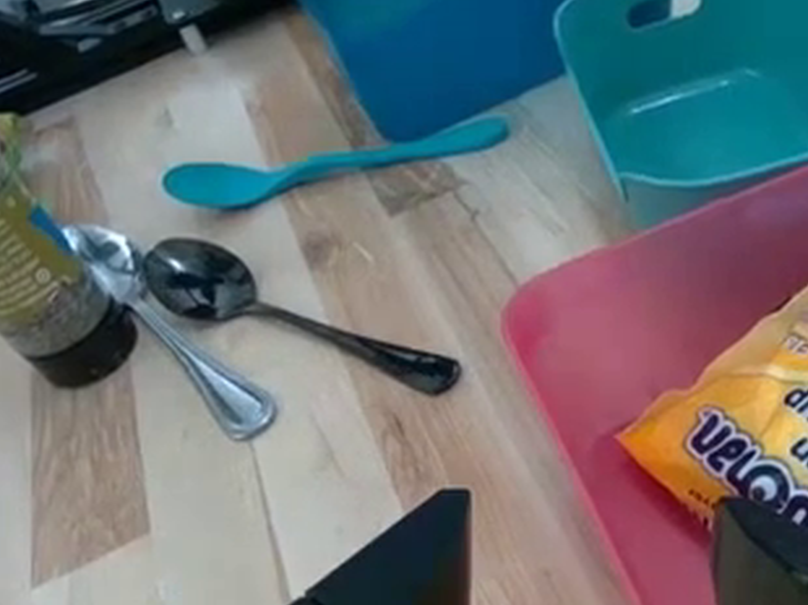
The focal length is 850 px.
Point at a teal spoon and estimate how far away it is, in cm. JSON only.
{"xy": [222, 186], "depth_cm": 43.5}
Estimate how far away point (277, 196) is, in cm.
43.2
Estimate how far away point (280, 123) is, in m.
0.481
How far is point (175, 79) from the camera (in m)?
0.552
